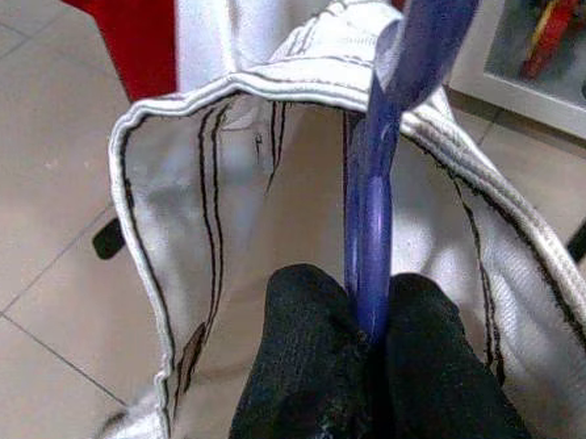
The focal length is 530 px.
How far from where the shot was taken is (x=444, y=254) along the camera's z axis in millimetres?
119

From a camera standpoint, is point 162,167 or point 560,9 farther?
point 560,9

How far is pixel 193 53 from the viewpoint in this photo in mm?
343

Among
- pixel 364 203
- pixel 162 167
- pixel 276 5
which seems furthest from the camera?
pixel 276 5

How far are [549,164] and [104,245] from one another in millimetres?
853

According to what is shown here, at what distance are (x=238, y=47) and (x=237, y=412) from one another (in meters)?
0.288

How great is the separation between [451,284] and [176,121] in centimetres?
7.0

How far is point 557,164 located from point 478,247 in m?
1.061

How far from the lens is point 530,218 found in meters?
0.080

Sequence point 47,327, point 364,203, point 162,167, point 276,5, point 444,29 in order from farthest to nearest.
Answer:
point 47,327 > point 276,5 > point 162,167 > point 364,203 > point 444,29

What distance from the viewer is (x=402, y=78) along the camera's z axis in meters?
0.066

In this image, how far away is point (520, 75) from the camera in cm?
103.9

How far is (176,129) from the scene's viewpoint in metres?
0.121

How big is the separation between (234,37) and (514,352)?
27.2 cm

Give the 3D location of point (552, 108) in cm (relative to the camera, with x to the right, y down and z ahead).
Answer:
(49.5, -21.1, 100.5)

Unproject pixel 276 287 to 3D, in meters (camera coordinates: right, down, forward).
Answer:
(-0.003, 0.011, 0.083)

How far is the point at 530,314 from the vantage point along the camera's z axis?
86 mm

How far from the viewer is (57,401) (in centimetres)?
79.9

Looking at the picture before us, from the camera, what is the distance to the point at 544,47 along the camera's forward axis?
3.131 ft

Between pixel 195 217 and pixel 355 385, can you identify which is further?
pixel 195 217

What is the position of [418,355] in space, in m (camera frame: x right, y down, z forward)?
(0.016, 0.018, 0.068)

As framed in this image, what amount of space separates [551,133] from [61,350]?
3.289 ft

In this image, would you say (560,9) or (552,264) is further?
(560,9)
